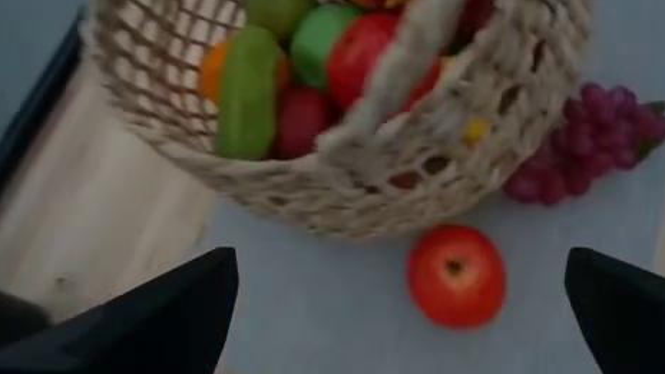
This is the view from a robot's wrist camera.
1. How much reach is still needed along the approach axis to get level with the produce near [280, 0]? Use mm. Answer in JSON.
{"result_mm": 337}
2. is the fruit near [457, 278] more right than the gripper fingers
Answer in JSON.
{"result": true}
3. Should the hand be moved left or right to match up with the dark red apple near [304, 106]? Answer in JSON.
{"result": "left"}
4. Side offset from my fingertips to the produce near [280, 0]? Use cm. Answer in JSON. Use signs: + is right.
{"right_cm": -8.8}
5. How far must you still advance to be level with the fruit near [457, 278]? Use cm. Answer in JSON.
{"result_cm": 18.7}
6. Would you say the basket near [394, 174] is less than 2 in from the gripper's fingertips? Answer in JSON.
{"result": false}
